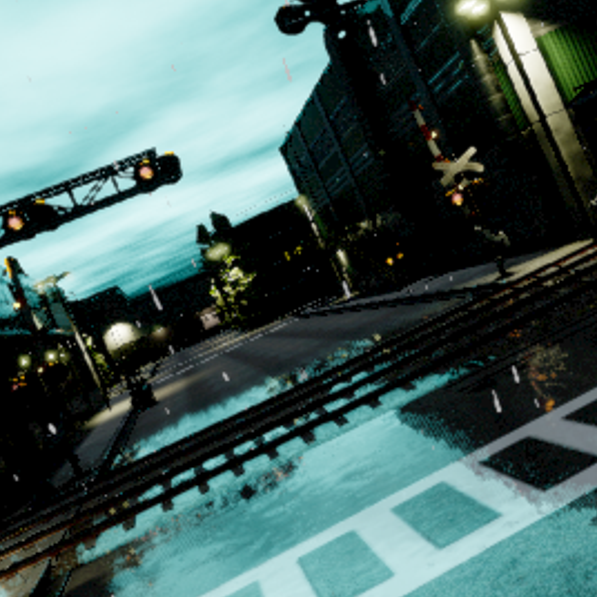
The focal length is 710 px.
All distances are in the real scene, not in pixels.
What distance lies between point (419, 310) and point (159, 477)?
16.6 metres

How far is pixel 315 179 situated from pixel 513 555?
54.4m

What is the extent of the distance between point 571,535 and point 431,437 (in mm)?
5152

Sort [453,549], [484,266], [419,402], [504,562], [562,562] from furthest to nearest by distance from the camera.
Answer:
[484,266], [419,402], [453,549], [504,562], [562,562]

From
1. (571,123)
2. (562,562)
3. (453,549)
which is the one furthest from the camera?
(571,123)

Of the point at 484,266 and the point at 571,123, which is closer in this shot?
the point at 571,123

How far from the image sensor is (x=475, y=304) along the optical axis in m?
23.2

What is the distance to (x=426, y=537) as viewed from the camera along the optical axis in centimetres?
833

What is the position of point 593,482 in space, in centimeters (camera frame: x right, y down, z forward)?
(325, 202, 782)

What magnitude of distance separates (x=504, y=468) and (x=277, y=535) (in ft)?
11.6

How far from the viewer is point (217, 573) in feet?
33.6

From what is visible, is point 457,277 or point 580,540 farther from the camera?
point 457,277

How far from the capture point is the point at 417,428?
13.0 meters

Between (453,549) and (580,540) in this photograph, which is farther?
(453,549)

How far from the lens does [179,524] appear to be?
1374cm

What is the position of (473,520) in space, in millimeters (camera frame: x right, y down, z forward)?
(2024, 2547, 8241)

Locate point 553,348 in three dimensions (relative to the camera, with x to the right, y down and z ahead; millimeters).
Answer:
(5163, 1004, 14285)

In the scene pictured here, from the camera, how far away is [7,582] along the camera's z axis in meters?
14.0

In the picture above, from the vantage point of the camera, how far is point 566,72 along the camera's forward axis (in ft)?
88.2

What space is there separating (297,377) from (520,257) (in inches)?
476

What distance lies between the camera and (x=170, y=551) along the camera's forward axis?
12305mm

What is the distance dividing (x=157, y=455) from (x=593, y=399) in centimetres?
1422

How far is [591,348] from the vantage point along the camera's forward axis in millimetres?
13063
